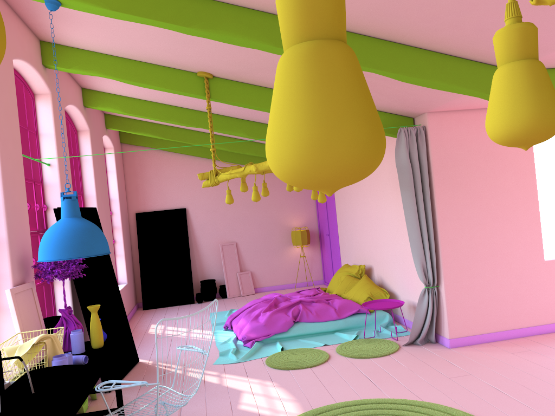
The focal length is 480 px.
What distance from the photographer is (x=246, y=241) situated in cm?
1159

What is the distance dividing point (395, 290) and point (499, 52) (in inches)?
278

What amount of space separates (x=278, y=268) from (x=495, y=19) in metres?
8.83

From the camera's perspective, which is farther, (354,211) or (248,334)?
(354,211)

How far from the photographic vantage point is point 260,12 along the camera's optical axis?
390 cm

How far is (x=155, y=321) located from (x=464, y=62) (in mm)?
7414

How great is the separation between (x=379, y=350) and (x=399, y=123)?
2.92m

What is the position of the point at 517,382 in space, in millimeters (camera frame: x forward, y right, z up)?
(4682, 2341, -1649)

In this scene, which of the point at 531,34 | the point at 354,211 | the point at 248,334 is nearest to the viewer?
the point at 531,34

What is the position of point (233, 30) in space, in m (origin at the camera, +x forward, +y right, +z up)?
(3.86, -0.35, 1.48)

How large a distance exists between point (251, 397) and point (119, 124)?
20.8 ft

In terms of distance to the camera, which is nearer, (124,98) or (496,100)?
(496,100)

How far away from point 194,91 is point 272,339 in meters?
3.65

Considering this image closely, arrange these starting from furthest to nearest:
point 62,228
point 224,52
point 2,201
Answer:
point 224,52 > point 2,201 > point 62,228

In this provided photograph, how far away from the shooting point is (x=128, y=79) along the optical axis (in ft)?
18.6

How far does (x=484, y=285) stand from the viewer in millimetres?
6029

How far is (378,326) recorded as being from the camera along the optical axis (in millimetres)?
7255

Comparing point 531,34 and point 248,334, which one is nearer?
point 531,34

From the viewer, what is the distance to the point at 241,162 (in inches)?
451

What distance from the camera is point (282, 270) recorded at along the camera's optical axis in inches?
461

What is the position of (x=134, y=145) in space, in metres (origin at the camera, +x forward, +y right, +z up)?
(11.20, -3.33, 1.59)

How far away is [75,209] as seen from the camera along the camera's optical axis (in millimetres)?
3668

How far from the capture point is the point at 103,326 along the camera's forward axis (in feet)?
19.3
